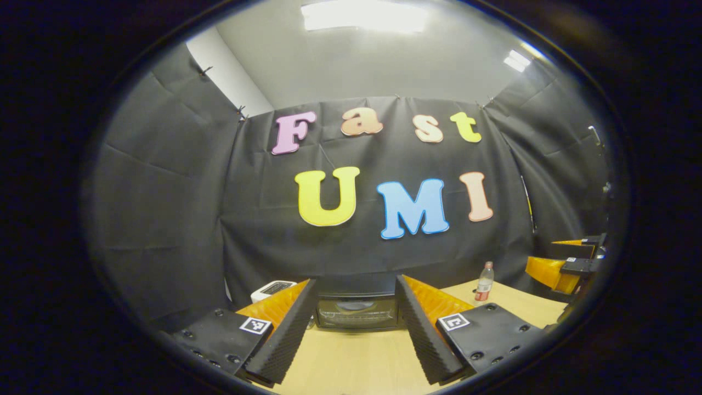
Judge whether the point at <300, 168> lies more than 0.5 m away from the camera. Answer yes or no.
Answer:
yes
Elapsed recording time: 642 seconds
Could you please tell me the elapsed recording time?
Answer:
642 seconds.
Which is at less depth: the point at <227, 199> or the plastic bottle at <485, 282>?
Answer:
the plastic bottle at <485, 282>
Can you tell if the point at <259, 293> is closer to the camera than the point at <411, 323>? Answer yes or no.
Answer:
no
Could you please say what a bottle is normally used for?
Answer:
A bottle is normally used for holding liquids, such as drinks.
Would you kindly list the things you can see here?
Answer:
I can see colourful letters on a black cloth backdrop, a bottle, a dark oven-like appliance, a white object, a light-coloured table, ceiling lights and black and orange gripper parts.
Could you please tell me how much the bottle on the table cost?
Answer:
I'm sorry, but the bottle's price can't be told from the photo.
